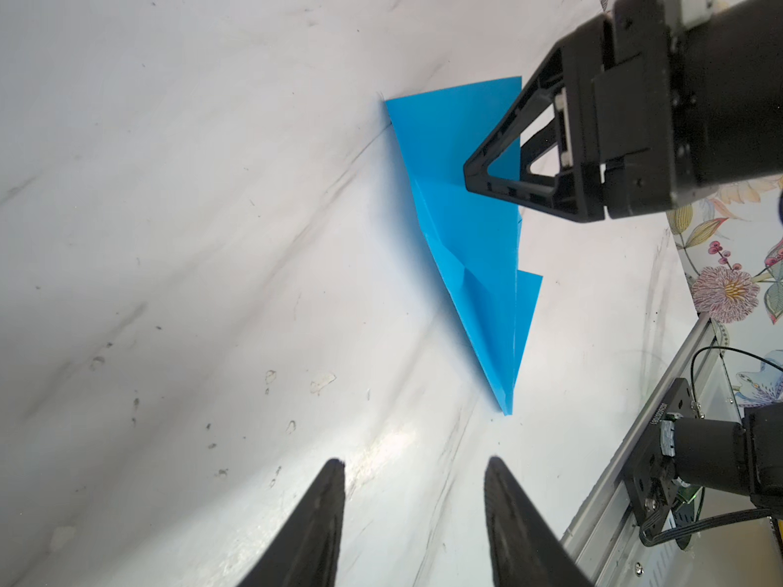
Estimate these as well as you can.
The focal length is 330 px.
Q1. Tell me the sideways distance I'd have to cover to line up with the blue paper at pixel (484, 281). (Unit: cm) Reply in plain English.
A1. The left-right offset of the blue paper at pixel (484, 281) with respect to the end effector is 4.6cm to the right.

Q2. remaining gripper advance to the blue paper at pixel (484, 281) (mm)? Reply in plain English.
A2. The remaining forward travel before the fingers are even with the blue paper at pixel (484, 281) is 127mm.

